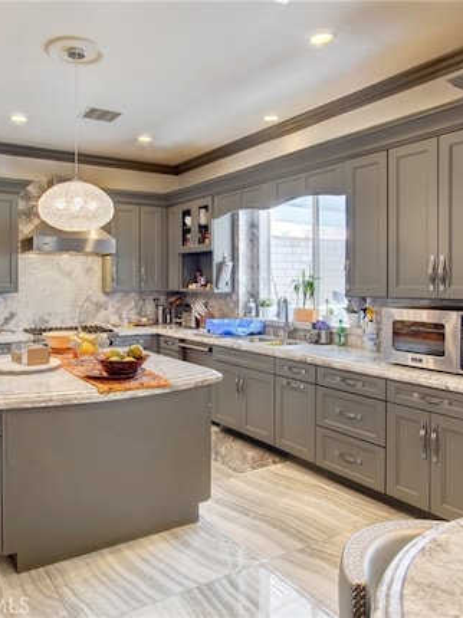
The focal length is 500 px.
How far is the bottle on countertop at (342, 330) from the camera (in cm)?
420.1
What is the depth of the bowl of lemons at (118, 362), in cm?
269.3
